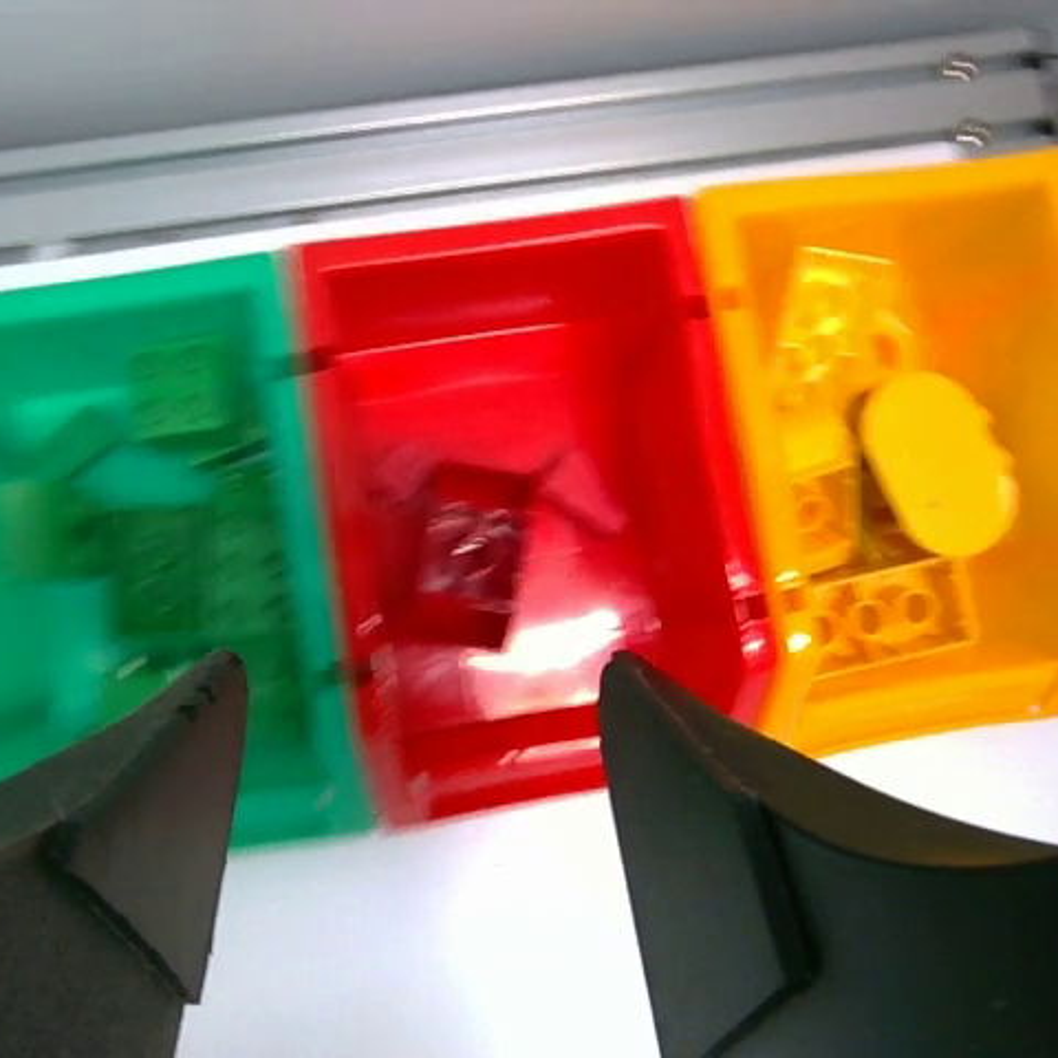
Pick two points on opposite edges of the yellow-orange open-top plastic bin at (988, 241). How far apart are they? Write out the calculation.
True span ≈ 17.9 cm
Edge pixels: (893, 170), (964, 725)
Apparent span = √((964 - 893)² + (725 - 170)²) = 560 px
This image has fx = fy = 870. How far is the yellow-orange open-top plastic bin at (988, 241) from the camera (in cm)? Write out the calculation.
Depth = focal length × true span / apparent span = 870 × 17.9 / 560 = 27.8 cm
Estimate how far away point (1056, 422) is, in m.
0.271
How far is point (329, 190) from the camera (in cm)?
35.2
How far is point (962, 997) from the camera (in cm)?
5.4
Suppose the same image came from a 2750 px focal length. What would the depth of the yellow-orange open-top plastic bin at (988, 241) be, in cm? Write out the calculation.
Depth = focal length × true span / apparent span = 2750 × 17.9 / 560 = 87.9 cm
